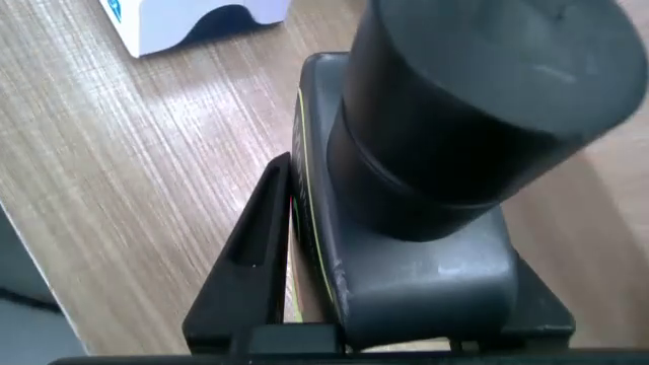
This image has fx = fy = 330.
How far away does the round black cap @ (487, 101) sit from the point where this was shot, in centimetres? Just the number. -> 3.9
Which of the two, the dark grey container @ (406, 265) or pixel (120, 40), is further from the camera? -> pixel (120, 40)
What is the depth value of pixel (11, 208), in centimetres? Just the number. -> 16.7
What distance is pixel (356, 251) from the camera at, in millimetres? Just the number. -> 68
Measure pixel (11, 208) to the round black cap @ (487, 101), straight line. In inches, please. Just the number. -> 8.7
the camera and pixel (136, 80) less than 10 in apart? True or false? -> true
